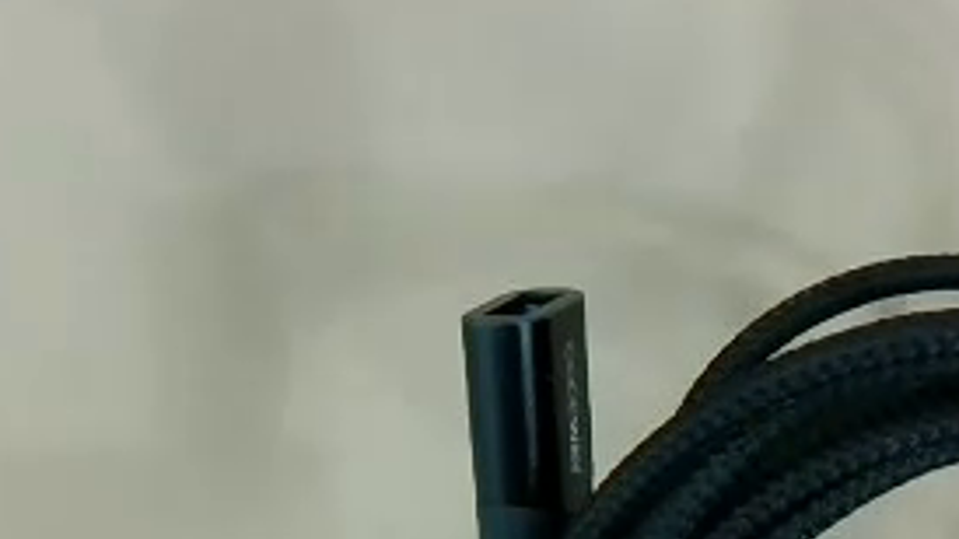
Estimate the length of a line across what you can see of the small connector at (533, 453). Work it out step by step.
Actual size ~ 1.3 cm
Endpoints: (474, 458), (589, 449)
Size in the image = sqrt((589 - 474)**2 + (458 - 449)**2) = 115 px
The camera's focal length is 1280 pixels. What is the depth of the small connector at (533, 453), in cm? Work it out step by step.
Depth = focal length * actual size / size in the image = 1280 * 1.3 / 115 = 14.5 cm
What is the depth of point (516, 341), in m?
0.134
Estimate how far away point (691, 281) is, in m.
0.213
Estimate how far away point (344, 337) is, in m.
0.222
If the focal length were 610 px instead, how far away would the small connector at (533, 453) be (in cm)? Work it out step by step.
Depth = focal length * actual size / size in the image = 610 * 1.3 / 115 = 6.9 cm
